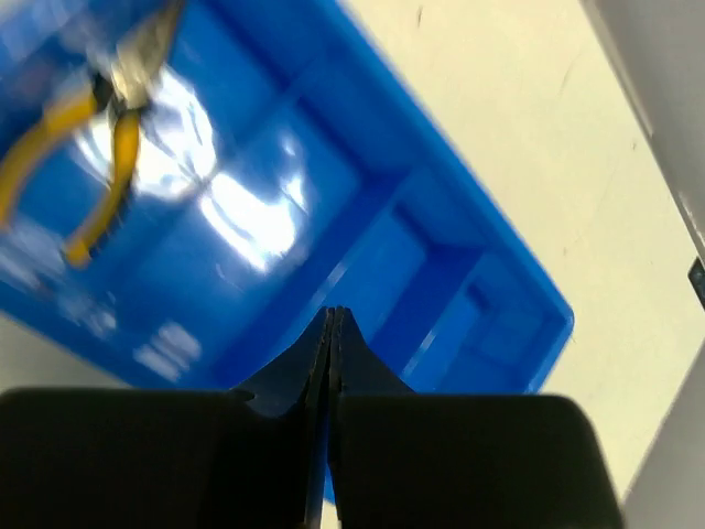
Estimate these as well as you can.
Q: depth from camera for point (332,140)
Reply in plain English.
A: From the viewpoint of this photo, point (332,140) is 11.7 inches away.
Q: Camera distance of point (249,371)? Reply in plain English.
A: The picture puts point (249,371) at a depth of 9.4 inches.
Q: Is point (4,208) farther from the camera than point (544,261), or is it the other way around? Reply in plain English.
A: Of point (4,208) and point (544,261), the more remote from the camera is point (544,261).
